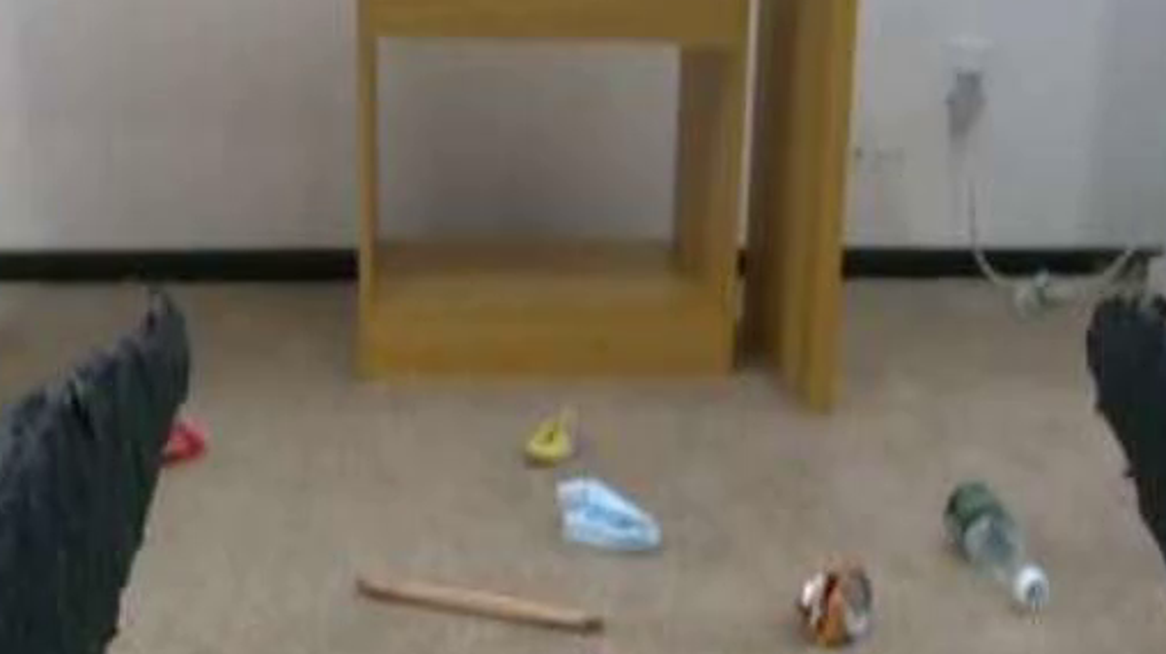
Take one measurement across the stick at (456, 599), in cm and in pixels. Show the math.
Actual size: about 26.3 cm
Edges: (356, 584), (603, 623)
Size in the image = sqrt((603 - 356)^2 + (623 - 584)^2) = 250 px
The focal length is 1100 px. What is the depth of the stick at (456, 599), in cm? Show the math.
Distance from the camera = focal length * actual size / size in the image = 1100 * 26.3 / 250 = 115.7 cm
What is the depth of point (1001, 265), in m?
2.31
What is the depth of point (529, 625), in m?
1.11
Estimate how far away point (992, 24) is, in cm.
221.1
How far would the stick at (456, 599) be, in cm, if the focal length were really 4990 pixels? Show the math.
Distance from the camera = focal length * actual size / size in the image = 4990 * 26.3 / 250 = 524.9 cm
